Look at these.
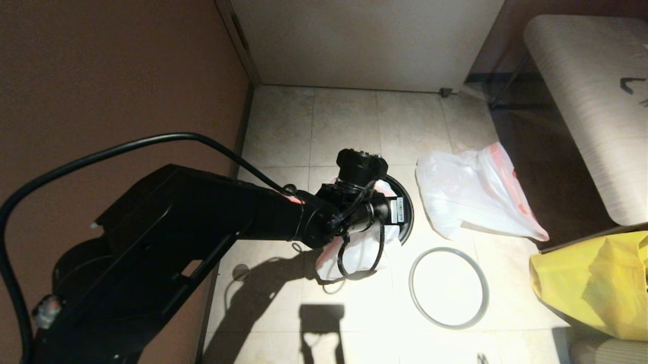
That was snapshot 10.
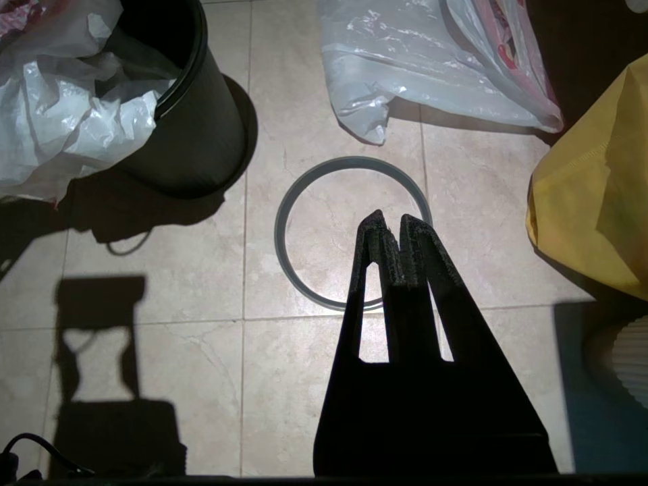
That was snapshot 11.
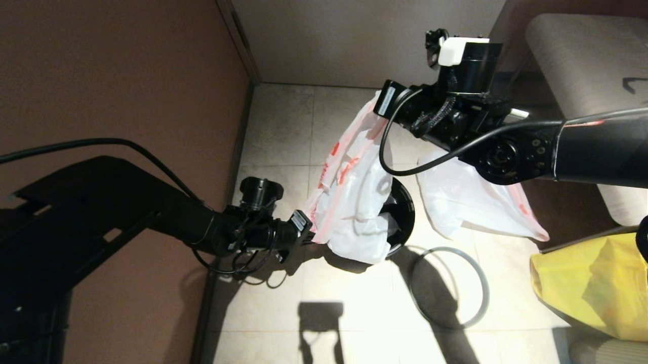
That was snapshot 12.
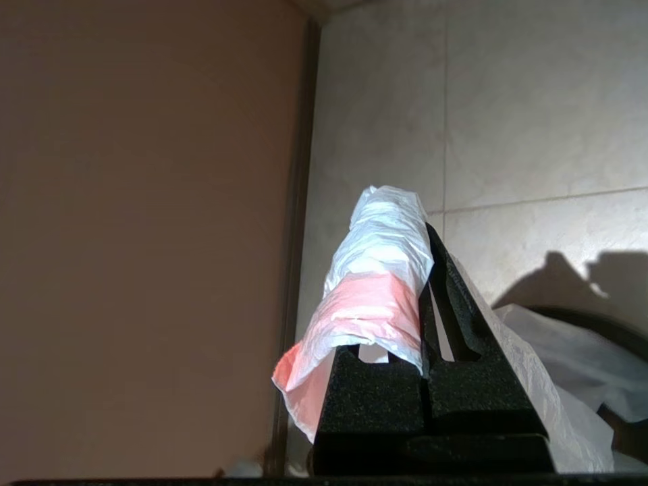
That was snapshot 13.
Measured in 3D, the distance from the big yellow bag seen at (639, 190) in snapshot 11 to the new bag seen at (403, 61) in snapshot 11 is 40.1 cm.
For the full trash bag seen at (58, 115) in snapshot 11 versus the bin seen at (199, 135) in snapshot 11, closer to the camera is the full trash bag.
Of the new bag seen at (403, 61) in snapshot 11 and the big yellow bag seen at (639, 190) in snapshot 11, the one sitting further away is the new bag.
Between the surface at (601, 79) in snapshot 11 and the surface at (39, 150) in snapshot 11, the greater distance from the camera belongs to the surface at (601, 79) in snapshot 11.
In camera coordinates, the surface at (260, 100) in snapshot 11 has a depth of 76.0 cm.
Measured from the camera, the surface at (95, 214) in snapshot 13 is 57.0 cm away.
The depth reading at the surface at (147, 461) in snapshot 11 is 65.2 cm.
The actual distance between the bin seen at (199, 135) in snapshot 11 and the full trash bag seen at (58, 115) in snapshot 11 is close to 17.0 cm.
